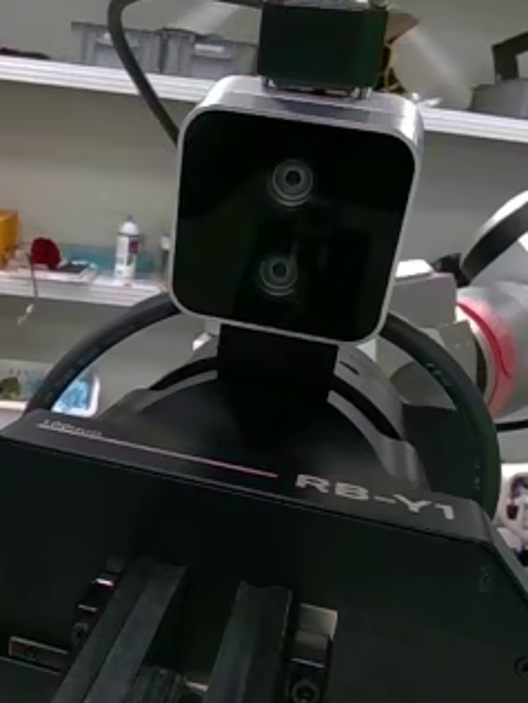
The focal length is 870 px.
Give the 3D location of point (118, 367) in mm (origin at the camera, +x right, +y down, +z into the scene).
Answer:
(-490, 55, 2909)

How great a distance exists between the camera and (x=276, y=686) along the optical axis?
0.416 feet

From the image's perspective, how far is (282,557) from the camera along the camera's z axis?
5.96 inches

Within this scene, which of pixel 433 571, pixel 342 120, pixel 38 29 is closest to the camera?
pixel 433 571

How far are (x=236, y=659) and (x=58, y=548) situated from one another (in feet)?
0.151

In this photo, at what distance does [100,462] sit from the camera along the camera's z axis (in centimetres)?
15.6

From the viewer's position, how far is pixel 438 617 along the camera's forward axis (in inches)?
5.85

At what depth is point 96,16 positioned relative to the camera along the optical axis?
9.032 feet

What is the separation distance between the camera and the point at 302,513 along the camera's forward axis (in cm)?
15.1

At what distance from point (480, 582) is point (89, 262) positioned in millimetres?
2711

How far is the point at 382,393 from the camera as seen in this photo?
0.221 m

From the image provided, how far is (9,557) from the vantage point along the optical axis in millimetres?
161

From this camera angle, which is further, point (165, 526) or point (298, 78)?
point (298, 78)

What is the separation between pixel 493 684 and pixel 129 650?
0.064m

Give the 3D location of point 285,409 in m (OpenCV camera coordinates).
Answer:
(0.004, 0.013, 0.198)

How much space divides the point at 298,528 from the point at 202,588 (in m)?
0.021

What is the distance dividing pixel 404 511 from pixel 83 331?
270.4 centimetres

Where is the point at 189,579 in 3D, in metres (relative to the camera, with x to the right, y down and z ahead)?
(-0.013, 0.041, 0.154)

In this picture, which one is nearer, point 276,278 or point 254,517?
point 254,517

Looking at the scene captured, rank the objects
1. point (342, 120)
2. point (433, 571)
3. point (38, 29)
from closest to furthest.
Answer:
point (433, 571)
point (342, 120)
point (38, 29)

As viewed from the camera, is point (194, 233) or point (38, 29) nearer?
point (194, 233)

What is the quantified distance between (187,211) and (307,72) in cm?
3.5

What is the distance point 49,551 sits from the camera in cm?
15.9
